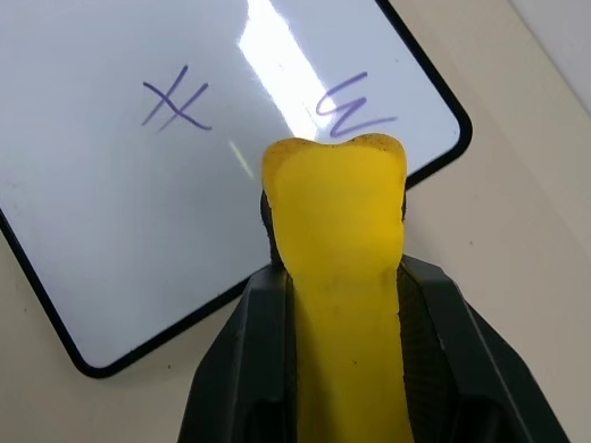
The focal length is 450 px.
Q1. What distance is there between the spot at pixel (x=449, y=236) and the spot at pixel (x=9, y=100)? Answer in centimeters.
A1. Around 22.6 centimeters

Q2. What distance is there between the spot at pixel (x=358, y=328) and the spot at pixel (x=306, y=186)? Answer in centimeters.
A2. Around 3.0 centimeters

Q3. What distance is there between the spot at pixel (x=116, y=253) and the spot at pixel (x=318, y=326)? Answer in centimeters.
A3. Around 15.4 centimeters

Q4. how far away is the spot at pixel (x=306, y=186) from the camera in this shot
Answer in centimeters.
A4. Around 9.2 centimeters

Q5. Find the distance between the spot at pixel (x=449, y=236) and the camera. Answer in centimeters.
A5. Around 22.6 centimeters

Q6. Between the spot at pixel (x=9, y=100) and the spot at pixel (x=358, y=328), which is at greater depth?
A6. The spot at pixel (x=9, y=100)

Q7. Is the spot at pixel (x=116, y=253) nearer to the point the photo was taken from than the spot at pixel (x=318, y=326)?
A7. No

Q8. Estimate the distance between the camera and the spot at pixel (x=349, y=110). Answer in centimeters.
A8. Around 20.4 centimeters

